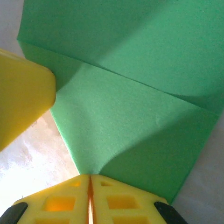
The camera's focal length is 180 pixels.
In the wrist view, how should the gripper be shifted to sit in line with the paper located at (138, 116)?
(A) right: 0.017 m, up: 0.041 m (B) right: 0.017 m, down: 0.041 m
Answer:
(A) right: 0.017 m, up: 0.041 m
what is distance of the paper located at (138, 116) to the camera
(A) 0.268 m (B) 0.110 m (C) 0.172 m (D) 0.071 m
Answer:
(D) 0.071 m
